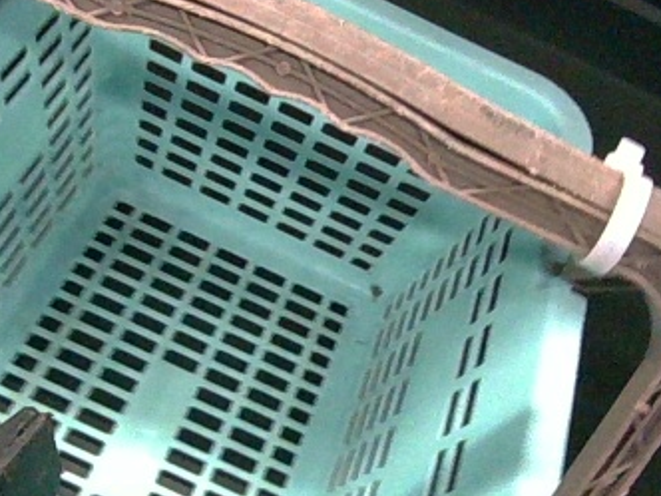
Estimate the camera's range to the surface at (602, 222). [centimetres] Answer: 20.7 centimeters
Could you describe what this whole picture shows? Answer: The view looks down into an empty teal plastic basket with rows of slots in its bottom and sides. A brownish plastic handle runs across the top, with a white strap around it near the right. The surroundings are dark, and a dark object pokes in at the lower left edge.
Where along the depth axis is the surface at (548, 184), counting from the camera, in centimetres? Answer: 20.5 centimeters
Give the depth of the spot near (241, 158) relative to the camera. [centimetres] Answer: 48.7 centimeters
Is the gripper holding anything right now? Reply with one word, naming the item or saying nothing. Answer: Nothing
Quick one: depth of the surface at (214, 421), in centimetres? Answer: 46.3 centimeters
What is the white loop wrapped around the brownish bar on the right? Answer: It looks like a white plastic cable tie.
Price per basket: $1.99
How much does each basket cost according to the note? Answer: Each basket costs $1.99.
